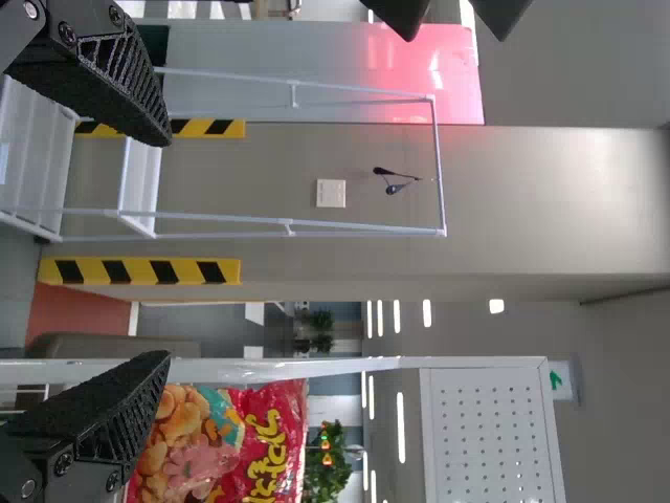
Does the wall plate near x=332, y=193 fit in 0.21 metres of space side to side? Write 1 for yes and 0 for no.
1
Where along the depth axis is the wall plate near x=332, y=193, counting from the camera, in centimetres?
172.0
